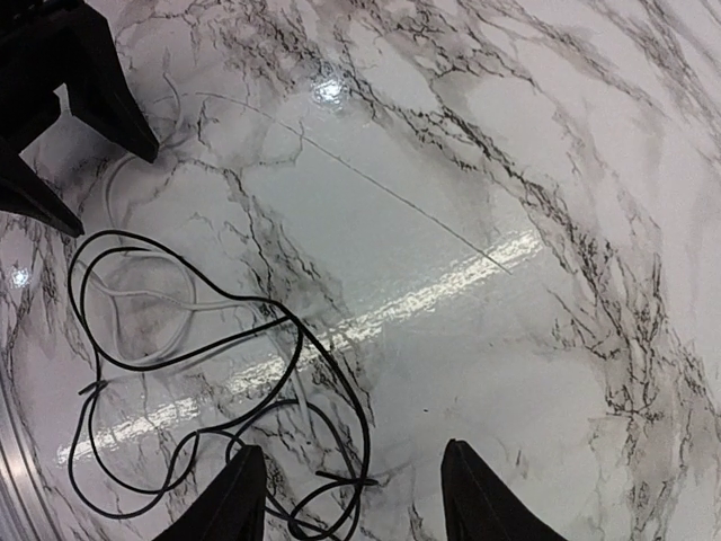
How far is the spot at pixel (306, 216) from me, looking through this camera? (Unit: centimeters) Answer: It's roughly 17.0cm from the lens.
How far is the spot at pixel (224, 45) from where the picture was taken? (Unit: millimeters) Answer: The spot at pixel (224, 45) sits about 197mm away.
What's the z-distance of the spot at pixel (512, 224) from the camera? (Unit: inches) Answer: 6.2in from the camera.
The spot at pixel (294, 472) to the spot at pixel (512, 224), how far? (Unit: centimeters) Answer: Roughly 14.2cm in a straight line.
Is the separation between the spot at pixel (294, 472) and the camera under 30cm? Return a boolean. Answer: true
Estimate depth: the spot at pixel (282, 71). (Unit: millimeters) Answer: Estimated at 187mm.
